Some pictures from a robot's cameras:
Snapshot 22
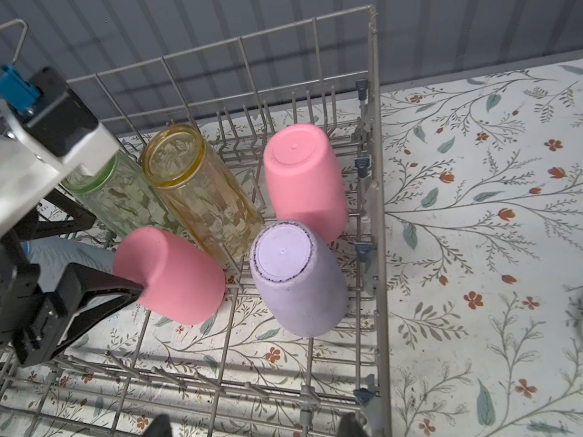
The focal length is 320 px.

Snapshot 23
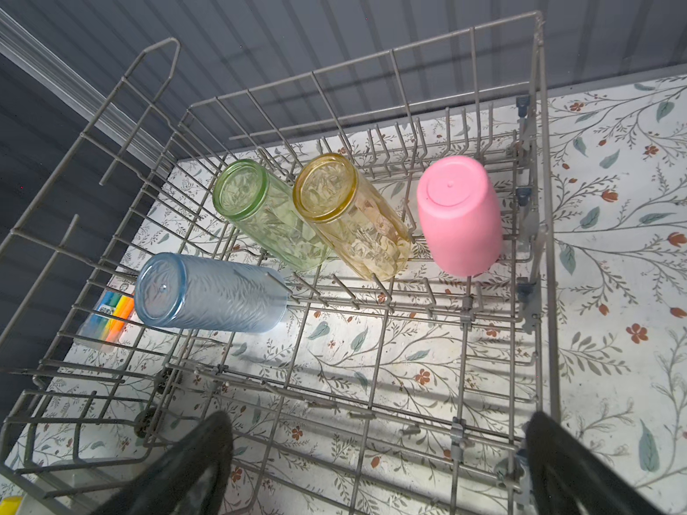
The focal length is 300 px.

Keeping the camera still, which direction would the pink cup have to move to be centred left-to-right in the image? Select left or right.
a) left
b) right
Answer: a
